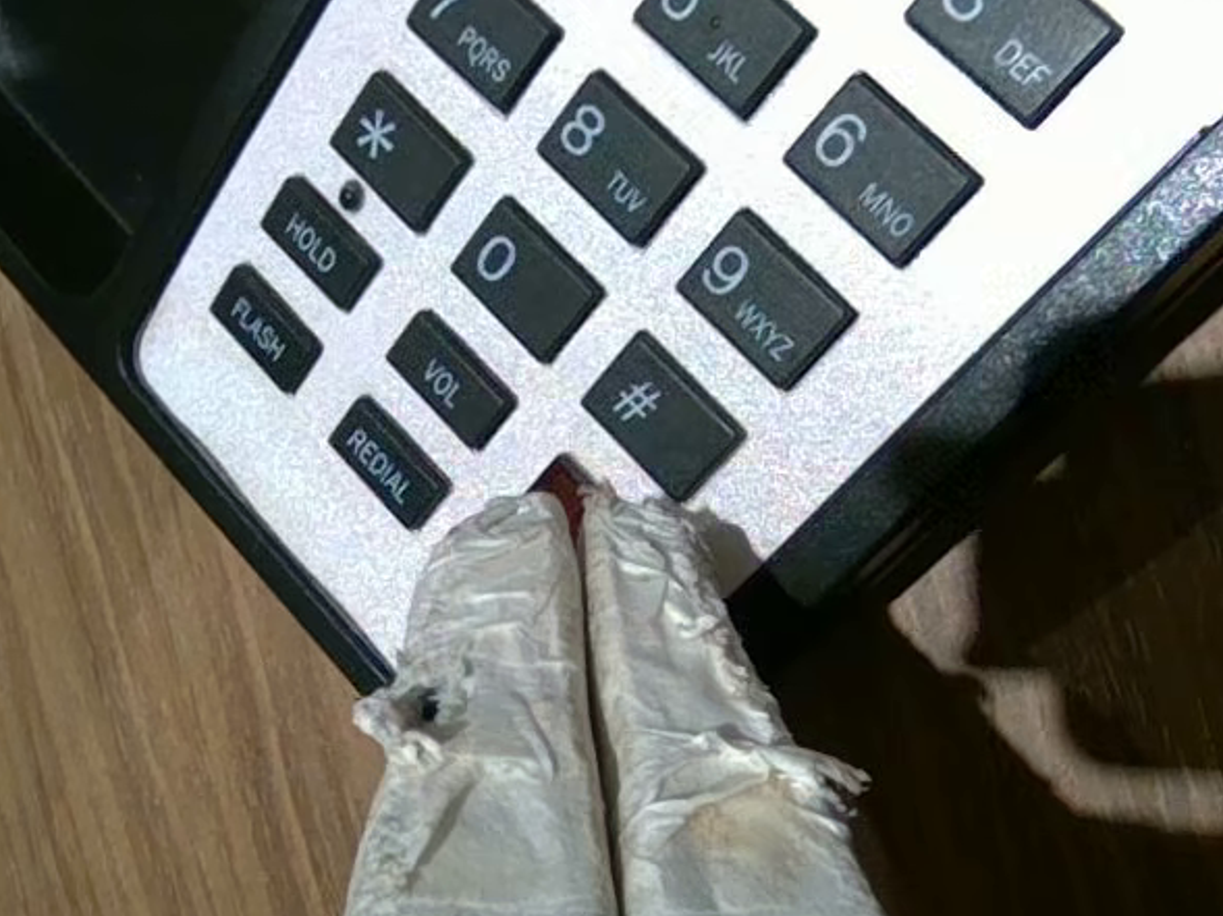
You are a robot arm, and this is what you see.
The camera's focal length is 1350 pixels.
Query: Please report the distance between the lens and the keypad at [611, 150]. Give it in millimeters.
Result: 130
